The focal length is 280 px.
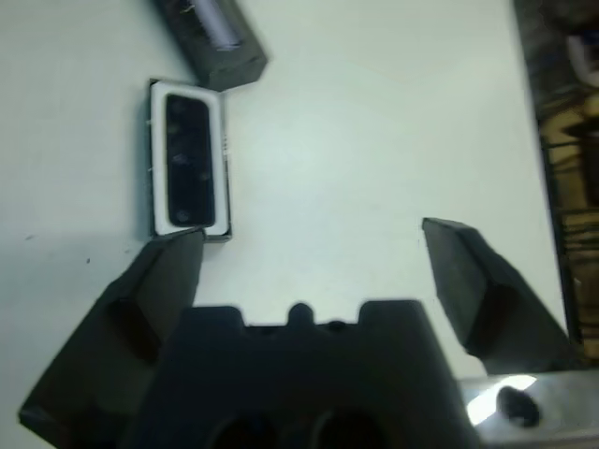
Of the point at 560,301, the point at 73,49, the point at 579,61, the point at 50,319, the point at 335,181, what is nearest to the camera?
the point at 50,319

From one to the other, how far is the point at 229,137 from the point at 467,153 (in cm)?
31.7

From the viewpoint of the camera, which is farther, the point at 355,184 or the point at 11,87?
the point at 355,184

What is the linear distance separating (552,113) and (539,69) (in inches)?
19.39

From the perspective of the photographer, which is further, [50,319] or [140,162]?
[140,162]

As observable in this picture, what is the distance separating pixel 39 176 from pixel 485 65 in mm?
562

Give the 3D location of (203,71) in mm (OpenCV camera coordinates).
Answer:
(-75, -121, 198)

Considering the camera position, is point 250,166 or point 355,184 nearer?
point 250,166

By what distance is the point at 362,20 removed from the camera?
12.18 inches

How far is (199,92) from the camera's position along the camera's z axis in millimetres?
188

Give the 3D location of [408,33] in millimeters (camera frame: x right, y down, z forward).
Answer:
(125, -260, 346)

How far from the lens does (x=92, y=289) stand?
16.4cm

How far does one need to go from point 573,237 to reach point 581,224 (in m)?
0.092

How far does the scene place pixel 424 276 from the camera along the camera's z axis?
30.2 cm

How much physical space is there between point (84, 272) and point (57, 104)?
10.6 cm

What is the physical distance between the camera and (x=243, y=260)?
0.211m

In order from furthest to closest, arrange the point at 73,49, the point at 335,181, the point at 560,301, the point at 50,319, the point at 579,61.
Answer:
the point at 579,61, the point at 560,301, the point at 335,181, the point at 73,49, the point at 50,319

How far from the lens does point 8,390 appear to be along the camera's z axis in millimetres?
139

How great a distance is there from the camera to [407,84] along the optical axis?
0.332 meters

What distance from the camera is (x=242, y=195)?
0.716 ft

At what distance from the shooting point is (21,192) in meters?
0.154

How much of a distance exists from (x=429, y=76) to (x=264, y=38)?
0.224 m

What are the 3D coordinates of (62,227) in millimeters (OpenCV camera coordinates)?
(-145, -7, 161)
